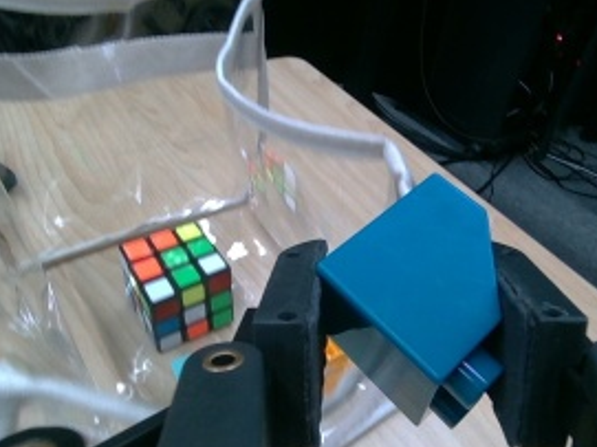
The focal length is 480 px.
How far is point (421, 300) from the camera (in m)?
0.086
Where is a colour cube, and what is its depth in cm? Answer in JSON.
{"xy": [177, 269], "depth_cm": 30.7}
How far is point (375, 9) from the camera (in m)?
1.549
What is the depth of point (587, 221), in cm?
168.1
